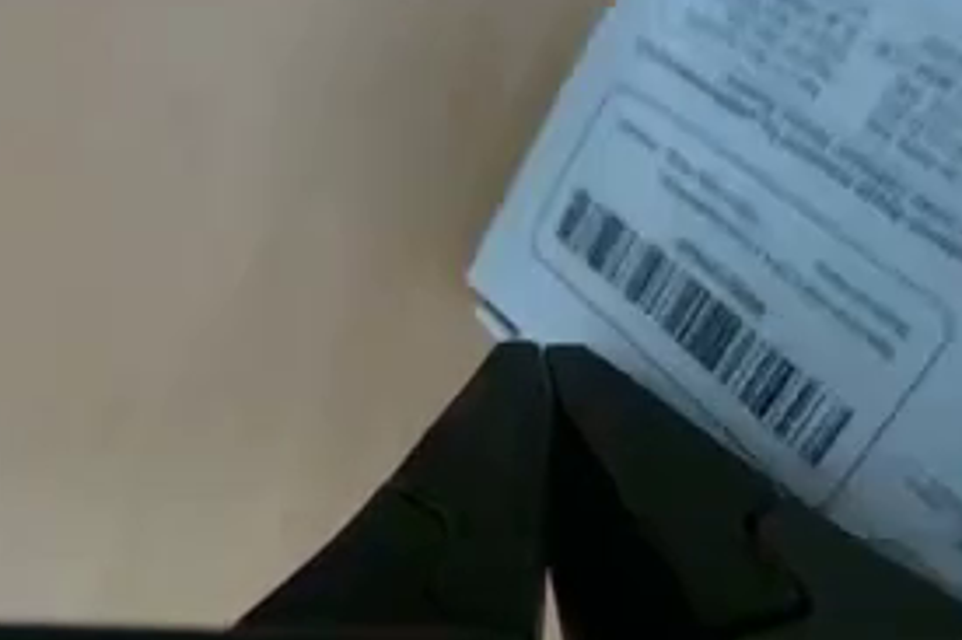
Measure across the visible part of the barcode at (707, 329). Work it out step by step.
Physical span ≈ 3.2 cm
Opposite edges: (567, 207), (833, 440)
Apparent span = √((833 - 567)² + (440 - 207)²) = 354 px
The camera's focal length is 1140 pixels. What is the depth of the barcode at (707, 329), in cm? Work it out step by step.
Distance from the camera = focal length · physical span / apparent span = 1140 · 3.2 / 354 = 10.3 cm
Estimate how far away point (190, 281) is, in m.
0.131
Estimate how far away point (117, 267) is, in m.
0.131
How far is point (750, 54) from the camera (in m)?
0.102
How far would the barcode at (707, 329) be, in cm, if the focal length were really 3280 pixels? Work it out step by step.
Distance from the camera = focal length · physical span / apparent span = 3280 · 3.2 / 354 = 29.6 cm
